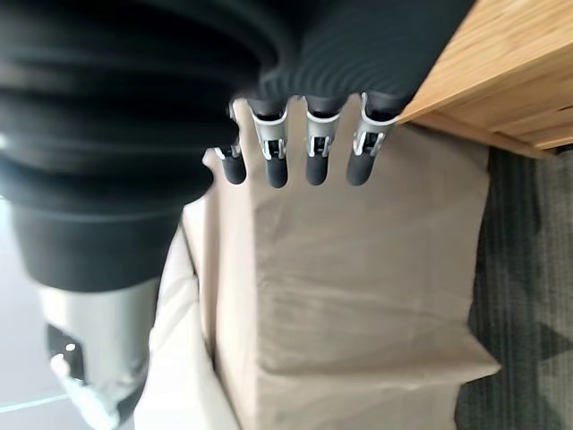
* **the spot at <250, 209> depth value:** 334mm
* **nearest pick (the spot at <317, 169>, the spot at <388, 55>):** the spot at <388, 55>
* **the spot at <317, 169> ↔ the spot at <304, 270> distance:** 200mm
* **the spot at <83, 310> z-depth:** 65mm
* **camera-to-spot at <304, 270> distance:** 355mm
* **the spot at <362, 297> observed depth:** 381mm
